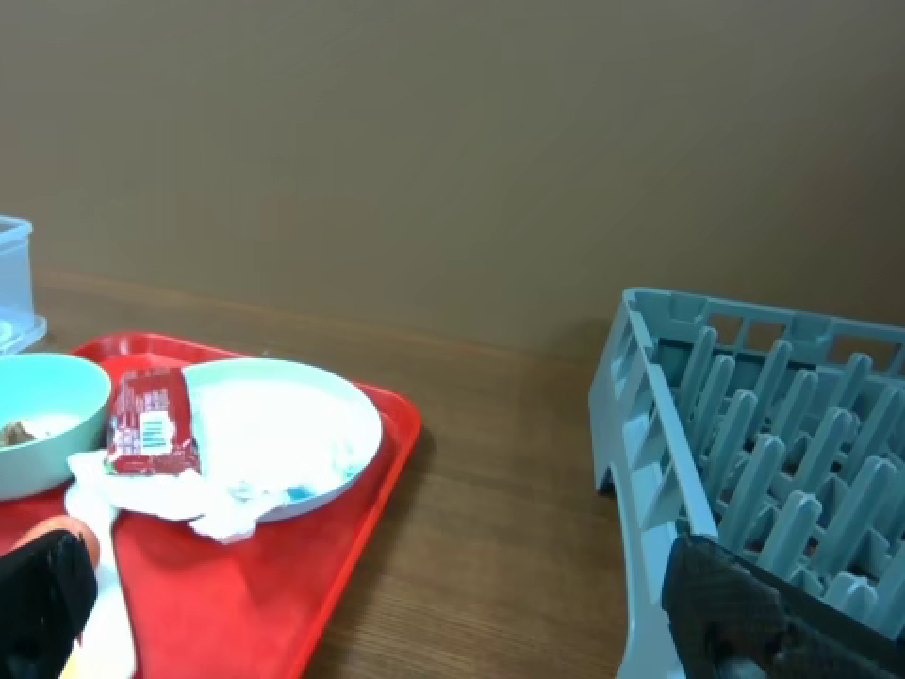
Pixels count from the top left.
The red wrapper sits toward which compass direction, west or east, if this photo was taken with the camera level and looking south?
East

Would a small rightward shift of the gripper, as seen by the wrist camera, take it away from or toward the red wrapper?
Away from

